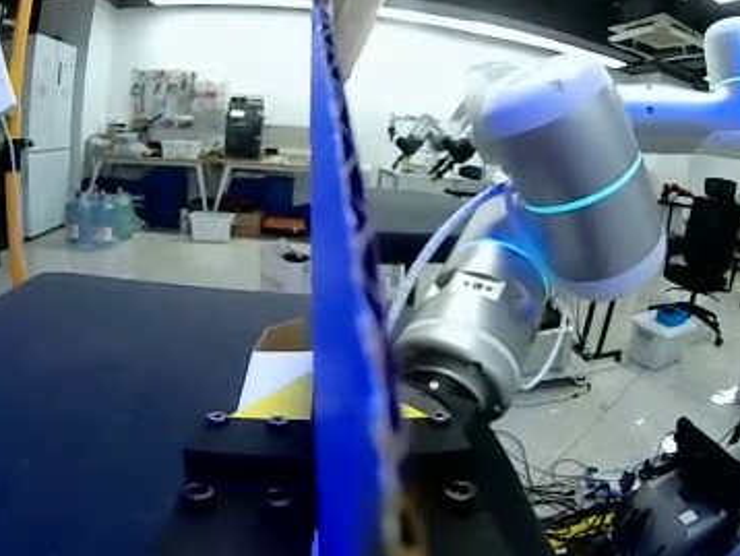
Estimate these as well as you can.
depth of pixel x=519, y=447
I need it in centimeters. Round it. 150
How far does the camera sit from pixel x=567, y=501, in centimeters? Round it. 118
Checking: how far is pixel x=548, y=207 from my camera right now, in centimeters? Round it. 30
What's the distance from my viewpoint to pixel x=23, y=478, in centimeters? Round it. 24
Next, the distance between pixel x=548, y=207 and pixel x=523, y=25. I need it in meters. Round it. 5.15
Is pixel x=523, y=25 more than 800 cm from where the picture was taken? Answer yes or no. No
